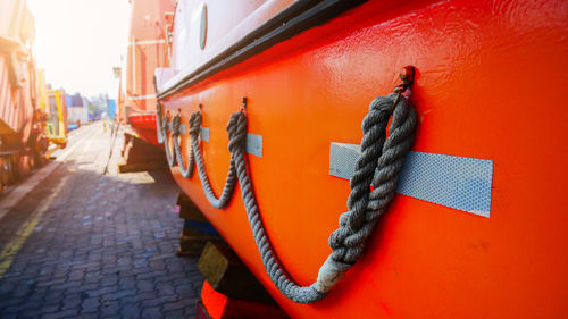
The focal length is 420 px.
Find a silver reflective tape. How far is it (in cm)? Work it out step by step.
Position in the image: (431, 177)
Endpoints: (330, 157), (490, 190)
Apparent size = √((490 - 330)² + (190 - 157)²) = 163 px
Physical size ≈ 23.0 cm
Distance = focal length · physical size / apparent size = 420 · 23.0 / 163 = 59.3 cm
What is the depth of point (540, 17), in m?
0.484
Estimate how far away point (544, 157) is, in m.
0.489
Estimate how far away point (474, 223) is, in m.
0.561
